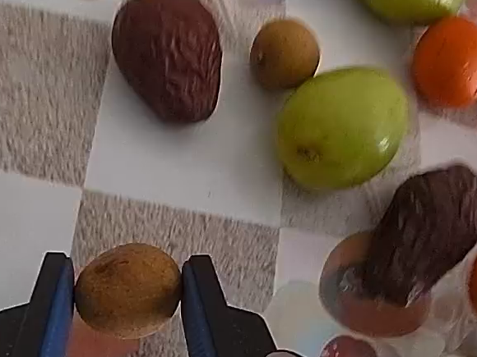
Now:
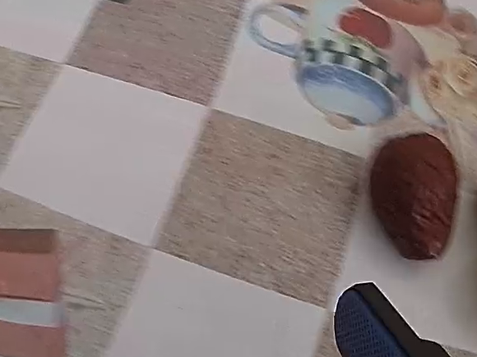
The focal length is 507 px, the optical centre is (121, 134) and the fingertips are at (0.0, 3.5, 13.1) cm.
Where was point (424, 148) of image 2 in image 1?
[172, 1]
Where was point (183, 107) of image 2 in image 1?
out of view
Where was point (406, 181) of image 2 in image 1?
[152, 35]
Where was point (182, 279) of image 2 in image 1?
out of view
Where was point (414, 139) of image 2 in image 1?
out of view
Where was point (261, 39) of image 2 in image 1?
out of view
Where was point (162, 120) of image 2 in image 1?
out of view
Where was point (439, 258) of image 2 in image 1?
[207, 121]
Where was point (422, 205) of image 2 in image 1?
[174, 58]
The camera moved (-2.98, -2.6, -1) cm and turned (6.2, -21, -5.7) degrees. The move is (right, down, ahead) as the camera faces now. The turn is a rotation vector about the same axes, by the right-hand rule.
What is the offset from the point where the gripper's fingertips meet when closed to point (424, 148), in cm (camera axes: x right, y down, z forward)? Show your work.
In image 1: (172, 1)
Lens distortion: too large to triangulate
Depth ~ 15.1 cm
Right of the camera ~ 10.4 cm
Down from the camera ~ 0.5 cm
Offset = (right, down, depth) - fingertips = (10.4, 0.5, 15.1) - (0.0, 3.5, 13.1) = (10.4, -3.0, 2.0) cm
Between the fingers? no
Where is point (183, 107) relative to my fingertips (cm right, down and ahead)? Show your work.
In image 1: out of view, so can't triangulate
Depth ~ 20.3 cm
Right of the camera = (x - centre x) * depth / focal length = (183 - 121) * 20.3 / 507 = 2.5 cm
Down from the camera = (y - centre y) * depth / focal length = (107 - 134) * 20.3 / 507 = -1.1 cm
Offset = (right, down, depth) - fingertips = (2.5, -1.1, 20.3) - (0.0, 3.5, 13.1) = (2.5, -4.6, 7.2) cm
Between the fingers? no
